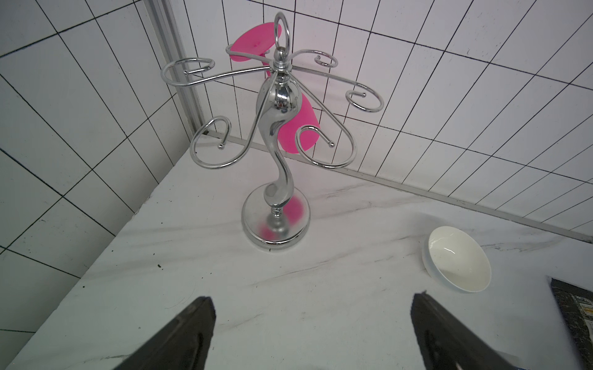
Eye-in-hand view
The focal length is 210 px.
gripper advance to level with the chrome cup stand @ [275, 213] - 0.296 metres
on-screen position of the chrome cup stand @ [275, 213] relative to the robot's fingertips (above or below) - above
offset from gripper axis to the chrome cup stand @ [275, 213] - left by 0.062 metres, then down by 0.154 metres
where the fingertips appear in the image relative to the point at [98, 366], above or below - above
